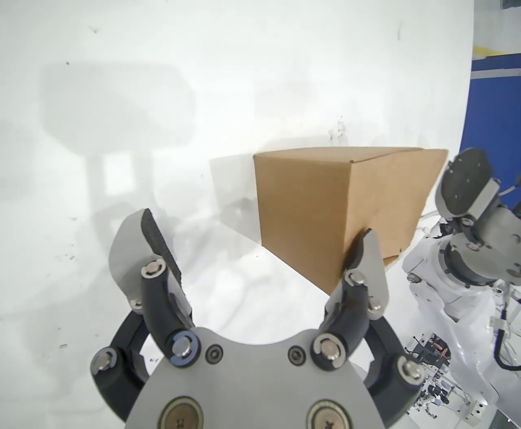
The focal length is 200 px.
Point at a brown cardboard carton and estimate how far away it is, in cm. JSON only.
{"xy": [317, 196], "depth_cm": 10.2}
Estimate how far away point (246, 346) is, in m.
0.059
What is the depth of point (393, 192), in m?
0.104
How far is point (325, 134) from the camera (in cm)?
17.4
